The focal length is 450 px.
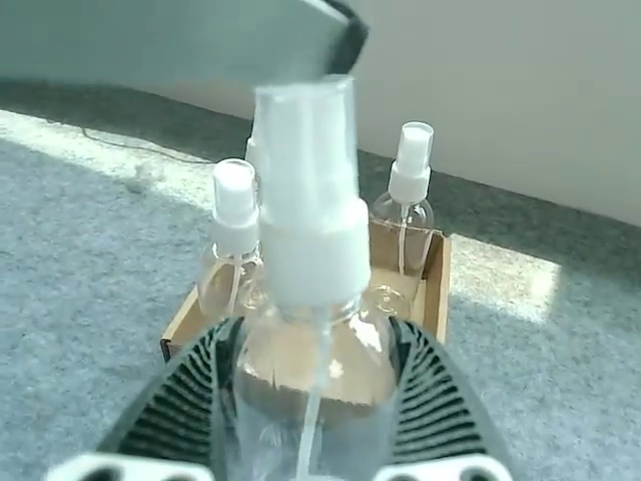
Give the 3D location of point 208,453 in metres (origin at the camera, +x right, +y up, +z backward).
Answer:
(-0.022, -0.038, -0.081)

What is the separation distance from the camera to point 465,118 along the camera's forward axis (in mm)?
451

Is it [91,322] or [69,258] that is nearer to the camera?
[91,322]

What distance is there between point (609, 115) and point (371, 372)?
16.09 inches

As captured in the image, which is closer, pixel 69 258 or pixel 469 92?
pixel 69 258

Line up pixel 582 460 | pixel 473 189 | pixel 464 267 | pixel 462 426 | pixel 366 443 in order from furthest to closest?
pixel 473 189 → pixel 464 267 → pixel 582 460 → pixel 366 443 → pixel 462 426

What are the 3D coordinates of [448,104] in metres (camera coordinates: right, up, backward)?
(0.115, 0.135, -0.449)

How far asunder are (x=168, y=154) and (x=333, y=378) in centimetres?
41.5

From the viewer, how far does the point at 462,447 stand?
8.0cm

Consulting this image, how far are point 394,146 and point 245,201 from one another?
0.33 metres

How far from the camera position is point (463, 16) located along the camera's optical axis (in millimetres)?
399

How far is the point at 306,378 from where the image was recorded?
0.10 metres

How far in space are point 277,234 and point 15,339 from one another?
0.27 m

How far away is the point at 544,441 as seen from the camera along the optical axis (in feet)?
0.88

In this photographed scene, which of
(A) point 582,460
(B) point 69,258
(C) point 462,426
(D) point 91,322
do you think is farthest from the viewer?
(B) point 69,258

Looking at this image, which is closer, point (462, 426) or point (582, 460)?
point (462, 426)

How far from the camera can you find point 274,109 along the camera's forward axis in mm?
82

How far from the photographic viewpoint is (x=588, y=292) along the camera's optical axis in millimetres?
372

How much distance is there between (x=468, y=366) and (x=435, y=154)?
253 millimetres

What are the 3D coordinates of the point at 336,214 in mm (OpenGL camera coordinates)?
(1, 5, -91)

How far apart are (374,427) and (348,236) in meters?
0.05

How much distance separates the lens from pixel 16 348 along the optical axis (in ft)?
0.91

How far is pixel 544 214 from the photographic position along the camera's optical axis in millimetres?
452
